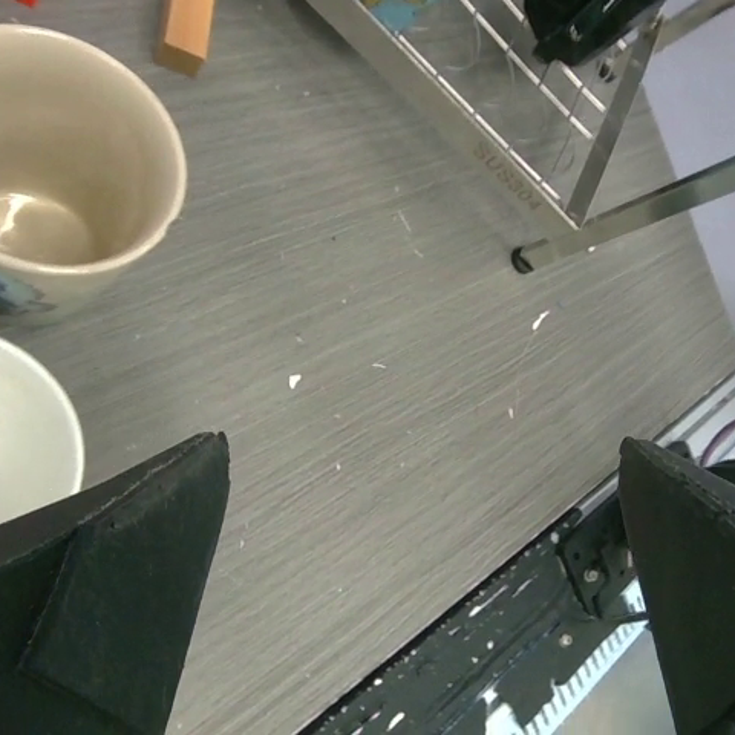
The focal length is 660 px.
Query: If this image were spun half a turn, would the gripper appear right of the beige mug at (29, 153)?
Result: no
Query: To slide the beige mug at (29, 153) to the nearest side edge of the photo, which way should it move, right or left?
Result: left
